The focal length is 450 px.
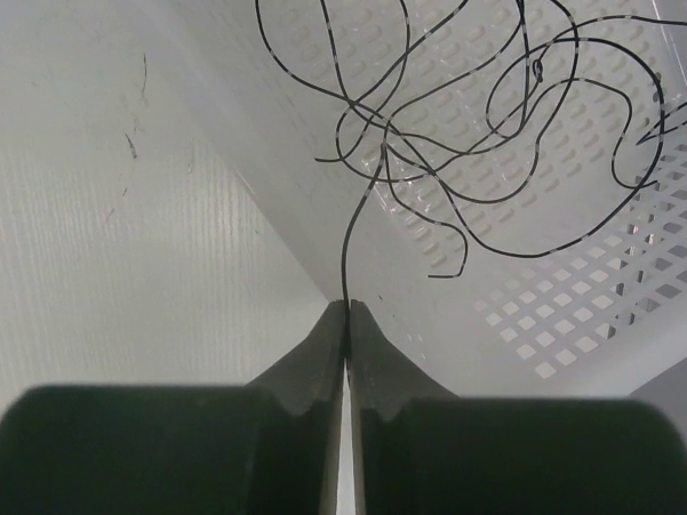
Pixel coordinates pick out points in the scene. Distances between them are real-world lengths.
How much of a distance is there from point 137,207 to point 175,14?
0.348ft

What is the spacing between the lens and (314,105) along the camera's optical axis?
24.5cm

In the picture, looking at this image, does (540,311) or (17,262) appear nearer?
(540,311)

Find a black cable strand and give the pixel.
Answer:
(350, 227)

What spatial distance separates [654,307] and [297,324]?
0.191m

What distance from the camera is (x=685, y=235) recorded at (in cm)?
20.6

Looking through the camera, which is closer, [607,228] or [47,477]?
[47,477]

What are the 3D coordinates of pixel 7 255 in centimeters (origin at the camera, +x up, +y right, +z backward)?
(0.1, -19.0, -24.9)

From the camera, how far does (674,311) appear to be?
180 millimetres

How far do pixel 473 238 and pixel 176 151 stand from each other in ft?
0.587

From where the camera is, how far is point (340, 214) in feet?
0.882

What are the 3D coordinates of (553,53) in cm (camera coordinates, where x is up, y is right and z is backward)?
(11.5, 11.8, -24.7)

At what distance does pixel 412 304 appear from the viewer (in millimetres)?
272

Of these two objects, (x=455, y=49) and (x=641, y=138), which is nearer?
(x=455, y=49)

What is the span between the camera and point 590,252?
230mm

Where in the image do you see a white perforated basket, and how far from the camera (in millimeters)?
(575, 320), 202 millimeters

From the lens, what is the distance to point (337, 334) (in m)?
0.118

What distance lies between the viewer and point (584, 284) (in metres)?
0.215

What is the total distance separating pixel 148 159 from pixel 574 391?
9.59 inches
